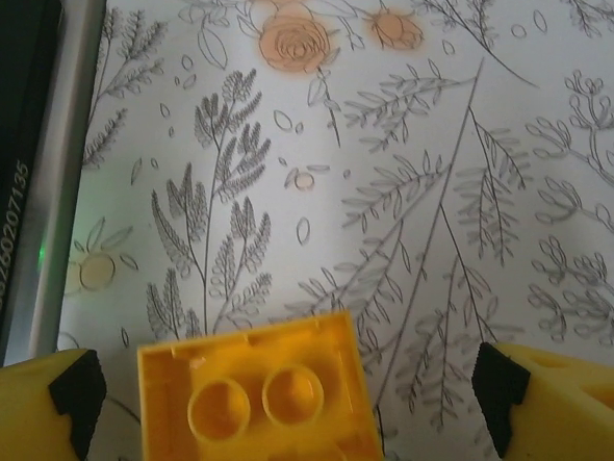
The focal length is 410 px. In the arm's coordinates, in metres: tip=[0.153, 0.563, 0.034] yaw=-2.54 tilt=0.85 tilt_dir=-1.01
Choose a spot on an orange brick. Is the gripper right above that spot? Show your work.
Orange brick: pixel (260, 399)
Where the gripper would land: (289, 365)
Offset right in the picture: about -0.007 m
Offset up in the picture: about -0.006 m
Picture right, in the arm's axes = (cos(yaw), sin(yaw)) = (cos(-2.54), sin(-2.54)) = (-0.824, -0.566)
Picture up, in the arm's axes = (-sin(yaw), cos(yaw)) = (0.566, -0.824)
Move = offset right * picture right + offset up * picture up = -0.007 * (-0.824, -0.566) + (-0.006) * (0.566, -0.824) = (0.002, 0.009) m
Target = tip + move = (0.153, 0.563) + (0.002, 0.009) = (0.155, 0.572) m
Length of the move = sqrt(0.002^2 + 0.009^2) = 0.009 m
Lined up (within 0.02 m)? 0.009 < 0.02, so yes
